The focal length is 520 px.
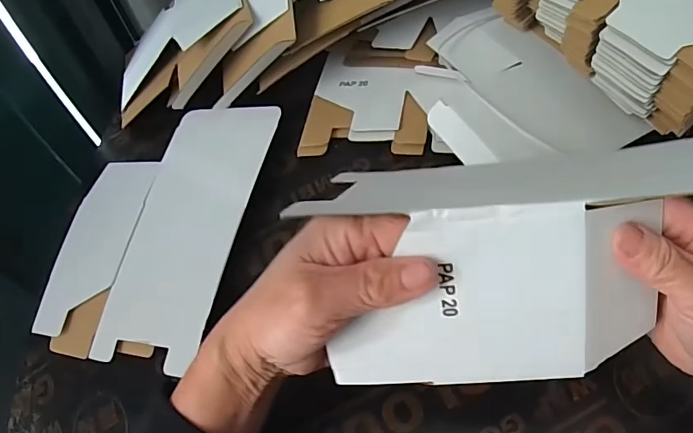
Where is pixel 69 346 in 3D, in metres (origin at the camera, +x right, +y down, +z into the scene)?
(-0.244, 0.094, 0.387)

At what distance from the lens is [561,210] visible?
0.218 m

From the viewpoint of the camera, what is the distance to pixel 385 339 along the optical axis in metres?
0.255

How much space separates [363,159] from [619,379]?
0.890ft

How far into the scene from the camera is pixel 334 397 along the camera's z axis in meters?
0.337

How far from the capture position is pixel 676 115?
315 mm

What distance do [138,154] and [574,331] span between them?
45.3cm

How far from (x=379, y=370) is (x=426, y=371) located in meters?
0.025

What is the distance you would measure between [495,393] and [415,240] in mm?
148

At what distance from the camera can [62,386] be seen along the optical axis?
0.382 meters

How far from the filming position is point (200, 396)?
0.263m

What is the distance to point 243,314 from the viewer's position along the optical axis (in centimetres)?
25.1

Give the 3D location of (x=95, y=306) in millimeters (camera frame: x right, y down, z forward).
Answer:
(-219, 64, 403)

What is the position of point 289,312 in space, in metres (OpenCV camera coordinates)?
(-0.027, 0.043, 0.235)

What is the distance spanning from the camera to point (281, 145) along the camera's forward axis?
1.507ft

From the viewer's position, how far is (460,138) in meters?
0.389
